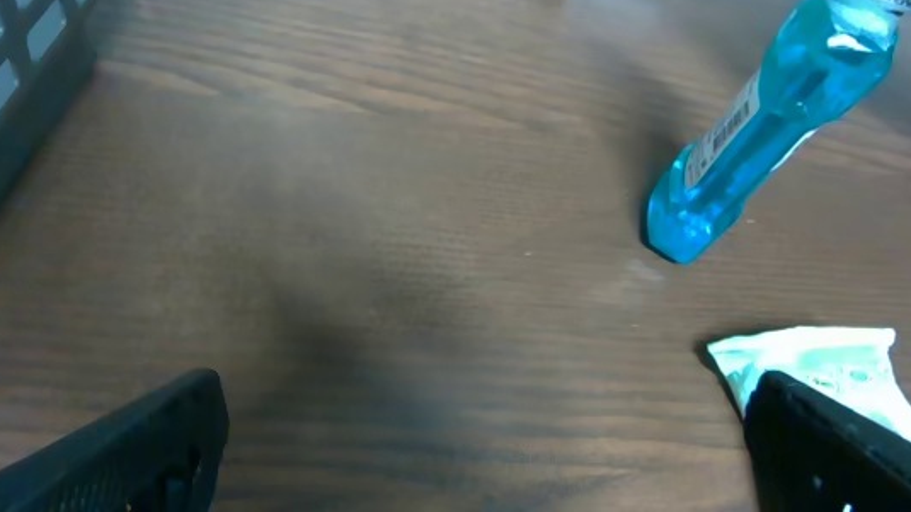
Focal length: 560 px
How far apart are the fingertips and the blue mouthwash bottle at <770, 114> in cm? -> 17.7 centimetres
